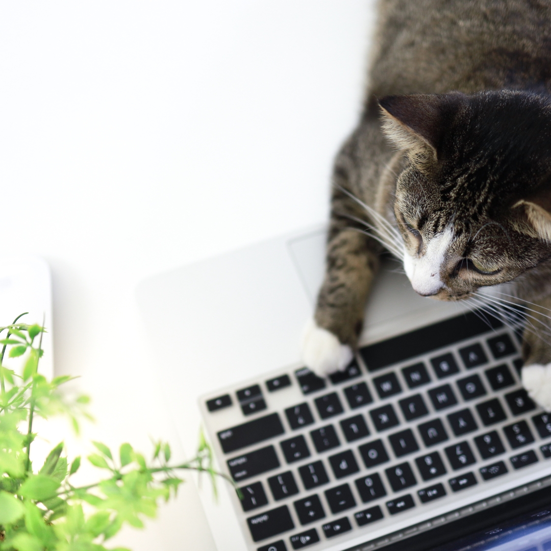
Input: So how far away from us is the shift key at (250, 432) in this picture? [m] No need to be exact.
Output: Somewhere near 0.46 meters.
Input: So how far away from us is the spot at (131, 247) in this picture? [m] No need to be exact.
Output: Somewhere near 0.53 meters.
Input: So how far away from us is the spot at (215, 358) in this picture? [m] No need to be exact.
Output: Somewhere near 0.48 meters.
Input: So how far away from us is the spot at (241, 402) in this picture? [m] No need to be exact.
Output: Somewhere near 0.47 meters.
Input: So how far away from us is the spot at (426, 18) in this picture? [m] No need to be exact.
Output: Somewhere near 0.57 meters.
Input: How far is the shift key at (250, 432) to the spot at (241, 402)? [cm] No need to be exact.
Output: About 2 centimeters apart.
